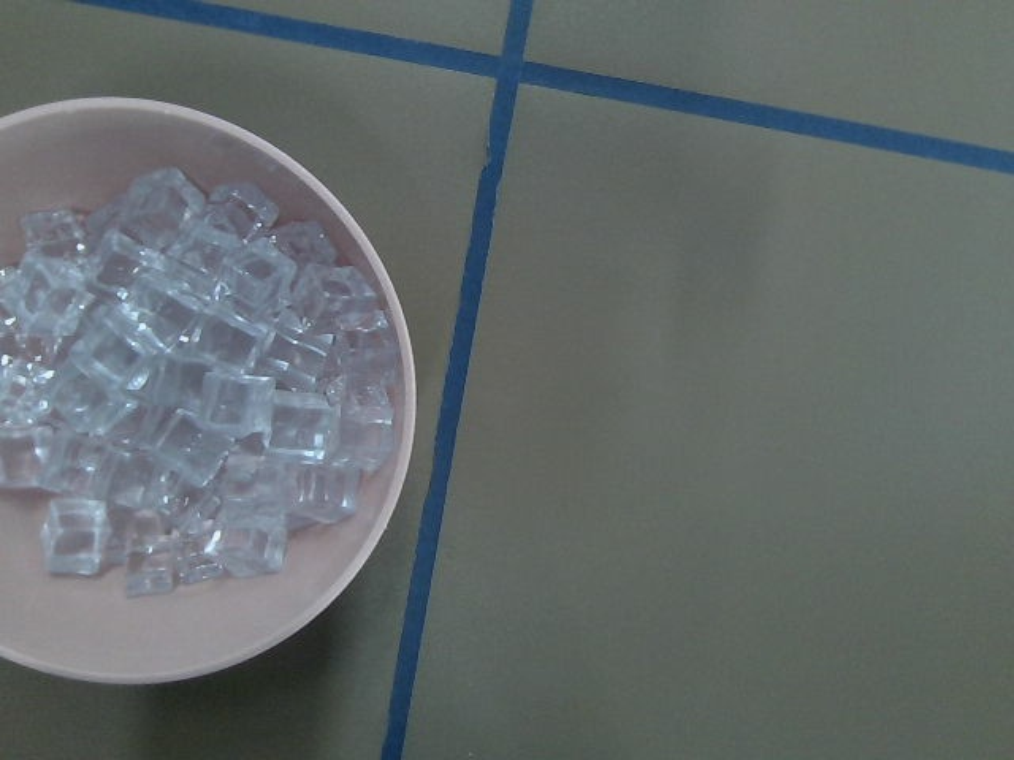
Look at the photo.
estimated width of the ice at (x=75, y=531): 2.7 cm
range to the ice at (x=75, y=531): 30.3 cm
